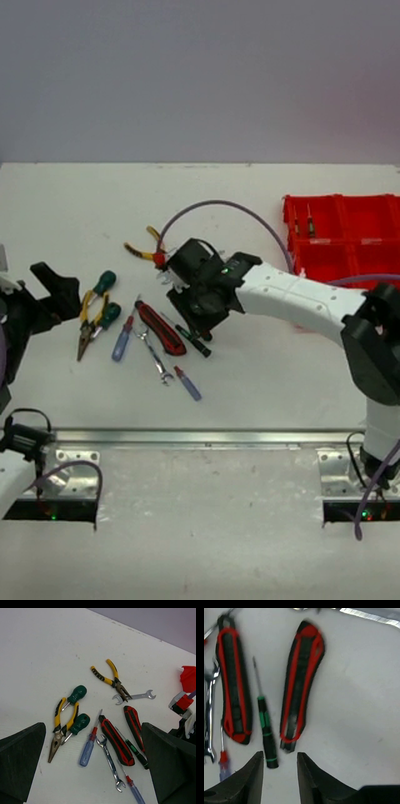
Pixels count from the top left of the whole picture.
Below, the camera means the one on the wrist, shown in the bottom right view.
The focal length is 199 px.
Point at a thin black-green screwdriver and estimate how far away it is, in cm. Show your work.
Position in the image: (265, 729)
Opposite edges: (253, 656), (273, 768)
Size in the image = √((273 − 253)² + (768 − 656)²) = 114 px
Real size ≈ 15.0 cm
Distance from the camera = focal length × real size / size in the image = 199 × 15.0 / 114 = 26.2 cm
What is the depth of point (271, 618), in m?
0.236
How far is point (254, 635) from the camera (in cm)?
24.3
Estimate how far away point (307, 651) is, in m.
0.225
